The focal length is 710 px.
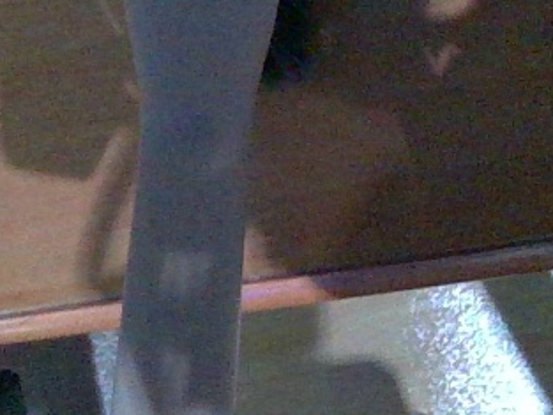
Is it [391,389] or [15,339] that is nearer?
[15,339]

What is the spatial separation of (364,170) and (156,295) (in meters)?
0.080

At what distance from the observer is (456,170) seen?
18.0 cm

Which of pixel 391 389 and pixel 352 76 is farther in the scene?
pixel 391 389

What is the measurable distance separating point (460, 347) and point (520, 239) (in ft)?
1.838

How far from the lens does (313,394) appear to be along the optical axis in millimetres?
743

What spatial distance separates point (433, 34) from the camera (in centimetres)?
18.2

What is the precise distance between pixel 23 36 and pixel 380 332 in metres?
0.580

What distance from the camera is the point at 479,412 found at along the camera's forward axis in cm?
70.4

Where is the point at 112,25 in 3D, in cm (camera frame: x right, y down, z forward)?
(-4.6, -5.1, 19.9)

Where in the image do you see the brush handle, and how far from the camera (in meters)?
(195, 163), 0.133 meters

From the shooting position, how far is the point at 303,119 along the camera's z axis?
0.618ft

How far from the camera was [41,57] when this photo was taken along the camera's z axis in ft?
0.670

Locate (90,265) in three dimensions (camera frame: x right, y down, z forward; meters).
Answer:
(-0.054, 0.017, 0.202)

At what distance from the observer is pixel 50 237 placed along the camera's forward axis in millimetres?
204

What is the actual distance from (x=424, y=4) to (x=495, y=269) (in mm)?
70

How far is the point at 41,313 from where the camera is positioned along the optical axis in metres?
0.206
